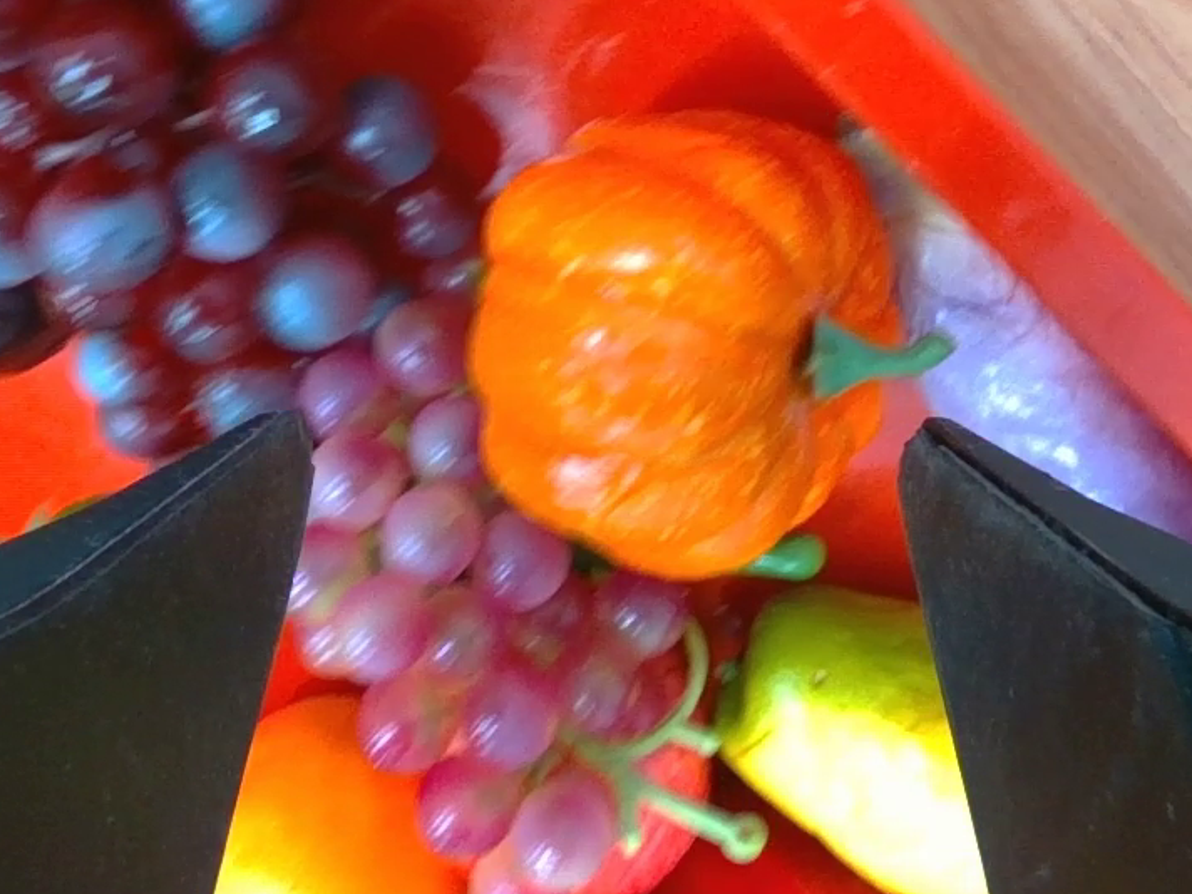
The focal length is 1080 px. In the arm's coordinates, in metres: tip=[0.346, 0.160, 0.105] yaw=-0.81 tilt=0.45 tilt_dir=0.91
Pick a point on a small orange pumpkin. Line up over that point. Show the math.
Small orange pumpkin: pixel (663, 330)
Going straight down, the gripper lands at: (602, 402)
Gap right in the picture ≈ 0.008 m
Gap up in the picture ≈ 0.010 m
Picture right, in the arm's axes = (cos(yaw), sin(yaw)) = (cos(-0.81), sin(-0.81)) = (0.689, -0.724)
Picture up, in the arm's axes = (-sin(yaw), cos(yaw)) = (0.724, 0.689)
Move = gap right × picture right + gap up × picture up = 0.008 × (0.689, -0.724) + 0.010 × (0.724, 0.689) = (0.013, 0.001) m
Target = tip + move = (0.346, 0.160) + (0.013, 0.001) = (0.359, 0.161) m
Distance to move = √(0.013² + 0.001²) = 0.013 m
Lined up before moving (within 0.02 m)? 0.013 < 0.02, so yes
